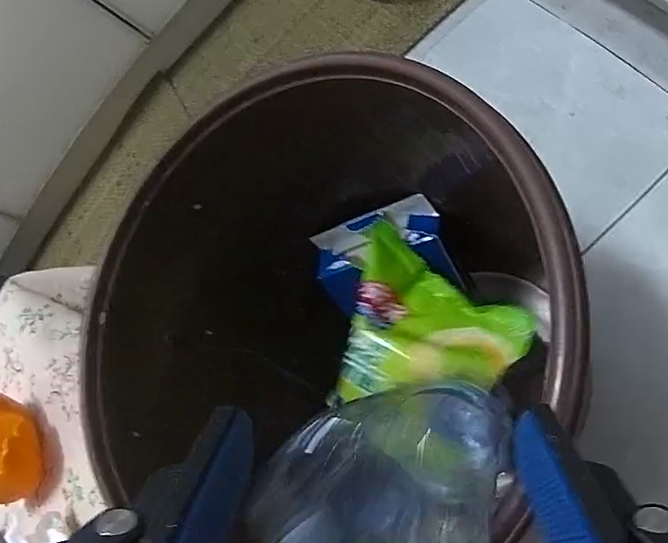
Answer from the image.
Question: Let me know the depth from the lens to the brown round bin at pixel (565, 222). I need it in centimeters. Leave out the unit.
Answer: 15.7

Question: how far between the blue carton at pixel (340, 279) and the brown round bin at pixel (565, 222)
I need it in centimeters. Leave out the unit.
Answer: 23.0

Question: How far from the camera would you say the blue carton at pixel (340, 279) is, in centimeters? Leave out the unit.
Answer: 37.6

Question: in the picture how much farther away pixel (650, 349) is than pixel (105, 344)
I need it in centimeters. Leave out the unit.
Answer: 8.3

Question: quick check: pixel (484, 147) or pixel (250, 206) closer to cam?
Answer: pixel (484, 147)

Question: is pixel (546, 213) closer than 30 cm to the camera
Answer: yes

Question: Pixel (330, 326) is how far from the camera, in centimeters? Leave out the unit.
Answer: 41.7

